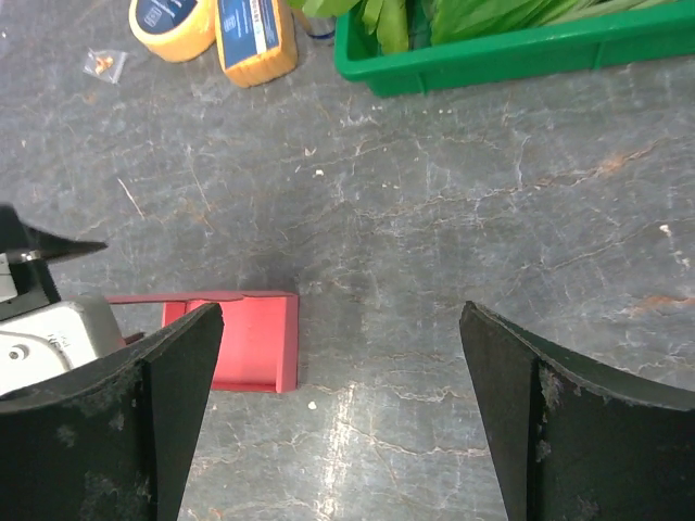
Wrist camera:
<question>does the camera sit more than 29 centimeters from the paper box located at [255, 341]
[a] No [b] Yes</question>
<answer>[b] Yes</answer>
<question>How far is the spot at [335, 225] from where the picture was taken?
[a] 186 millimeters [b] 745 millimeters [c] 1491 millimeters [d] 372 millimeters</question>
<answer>[d] 372 millimeters</answer>
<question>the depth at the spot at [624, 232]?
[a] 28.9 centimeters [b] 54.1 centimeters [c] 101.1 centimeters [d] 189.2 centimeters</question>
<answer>[a] 28.9 centimeters</answer>
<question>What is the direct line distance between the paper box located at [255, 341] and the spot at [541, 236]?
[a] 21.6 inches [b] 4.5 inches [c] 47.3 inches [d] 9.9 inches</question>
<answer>[d] 9.9 inches</answer>
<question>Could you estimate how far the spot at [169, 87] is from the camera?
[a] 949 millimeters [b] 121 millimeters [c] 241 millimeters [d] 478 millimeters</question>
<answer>[d] 478 millimeters</answer>
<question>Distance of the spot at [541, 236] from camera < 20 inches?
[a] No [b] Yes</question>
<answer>[b] Yes</answer>
